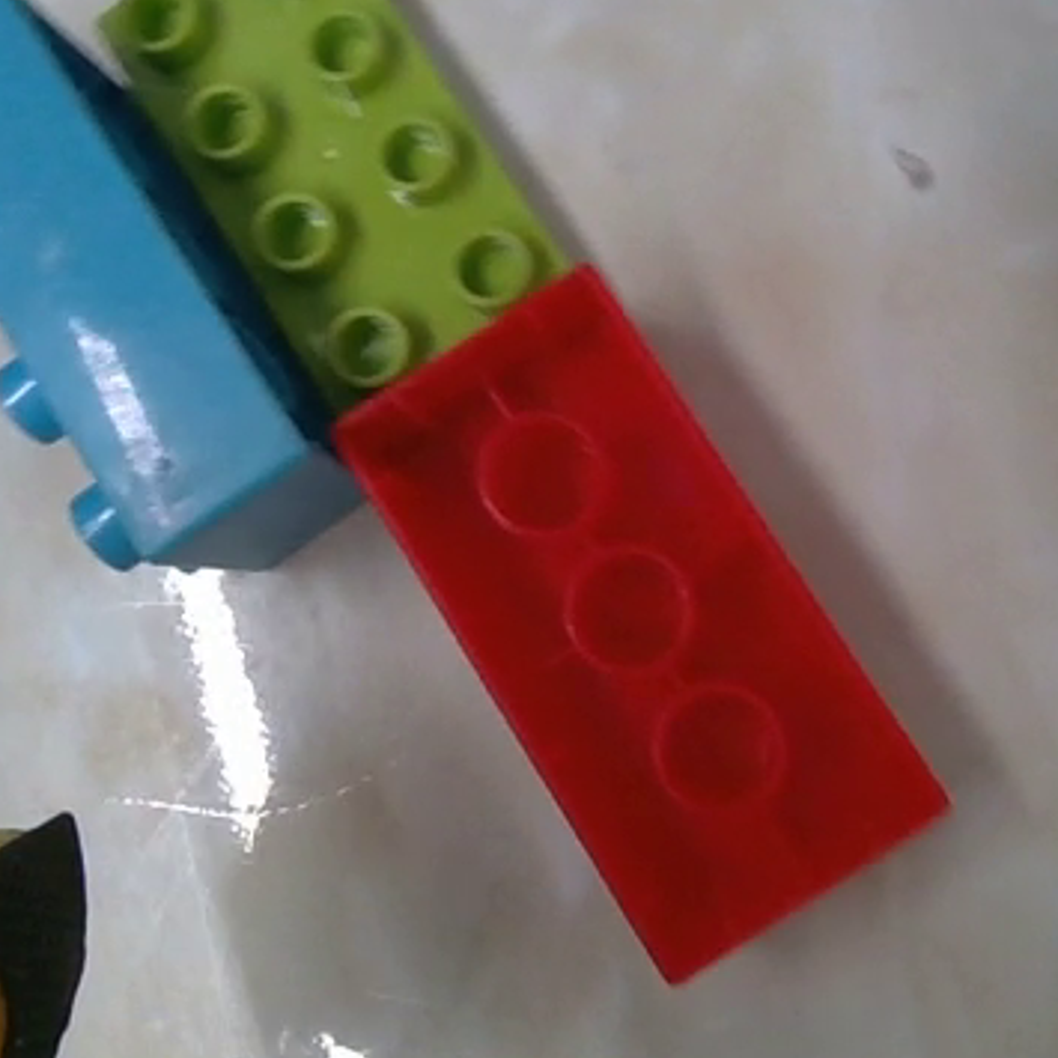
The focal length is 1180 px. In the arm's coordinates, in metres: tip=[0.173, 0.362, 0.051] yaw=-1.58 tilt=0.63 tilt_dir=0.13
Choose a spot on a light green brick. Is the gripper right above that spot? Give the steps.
Light green brick: pixel (347, 174)
Spot straight below the gripper: (602, 849)
Gap right in the picture: about -0.031 m
Gap up in the picture: about 0.074 m
Picture right, in the arm's axes = (cos(yaw), sin(yaw)) = (cos(-1.58), sin(-1.58)) = (-0.009, -1.000)
Picture up, in the arm's axes = (-sin(yaw), cos(yaw)) = (1.000, -0.009)
Move = gap right * picture right + gap up * picture up = -0.031 * (-0.009, -1.000) + 0.074 * (1.000, -0.009) = (0.074, 0.030) m
Goal = tip + move = (0.173, 0.362) + (0.074, 0.030) = (0.247, 0.392) m
Length of the move = sqrt(0.074^2 + 0.030^2) = 0.080 m
Lined up (within 0.02 m)? 0.080 >= 0.02, so no
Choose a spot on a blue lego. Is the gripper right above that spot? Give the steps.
Blue lego: pixel (81, 239)
Spot straight below the gripper: (602, 849)
Gap right in the picture: about -0.051 m
Gap up in the picture: about 0.060 m
Picture right, in the arm's axes = (cos(yaw), sin(yaw)) = (cos(-1.58), sin(-1.58)) = (-0.009, -1.000)
Picture up, in the arm's axes = (-sin(yaw), cos(yaw)) = (1.000, -0.009)
Move = gap right * picture right + gap up * picture up = -0.051 * (-0.009, -1.000) + 0.060 * (1.000, -0.009) = (0.060, 0.050) m
Goal = tip + move = (0.173, 0.362) + (0.060, 0.050) = (0.233, 0.412) m
Length of the move = sqrt(0.060^2 + 0.050^2) = 0.078 m
Lined up (within 0.02 m)? 0.078 >= 0.02, so no
